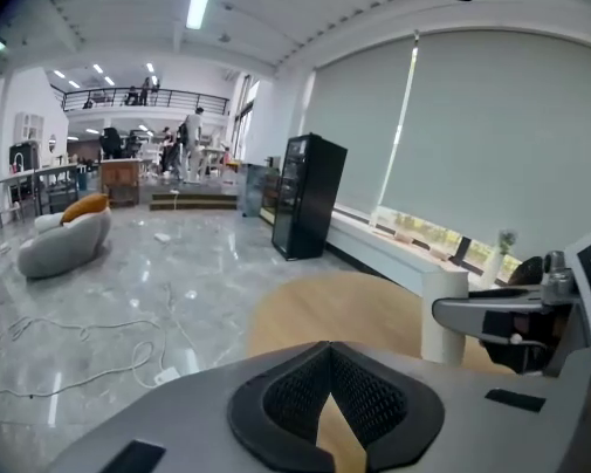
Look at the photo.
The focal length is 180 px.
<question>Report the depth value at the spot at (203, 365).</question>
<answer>about 57.2 centimetres</answer>
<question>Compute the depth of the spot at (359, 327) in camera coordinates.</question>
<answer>about 31.3 centimetres</answer>
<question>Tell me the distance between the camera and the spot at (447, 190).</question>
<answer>about 102.7 centimetres</answer>
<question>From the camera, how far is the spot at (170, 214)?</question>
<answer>about 234.9 centimetres</answer>
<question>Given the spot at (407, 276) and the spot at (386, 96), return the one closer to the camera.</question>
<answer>the spot at (407, 276)</answer>
